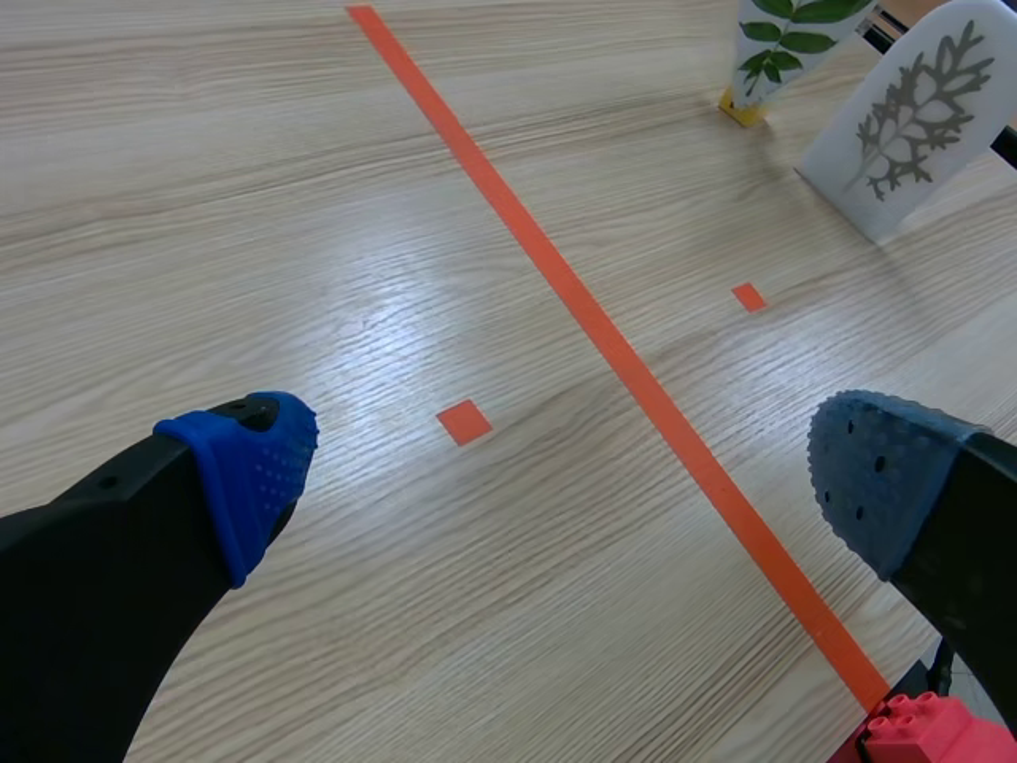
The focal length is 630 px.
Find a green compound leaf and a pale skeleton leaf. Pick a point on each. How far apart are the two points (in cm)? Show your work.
Green compound leaf: pixel (782, 29), depth ~ 41.3 cm
Pale skeleton leaf: pixel (914, 112), depth ~ 40.8 cm
Gap in the image plane ~ 10.3 cm
Depth gap = 41.3 - 40.8 = 0.5 cm
Straight-line distance = sqrt(gap in the image plane**2 + depth gap**2) = sqrt(10.3**2 + 0.5**2) = 10.3 cm
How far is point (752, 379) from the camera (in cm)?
36.1
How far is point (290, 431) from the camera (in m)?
0.101
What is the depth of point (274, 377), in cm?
29.0
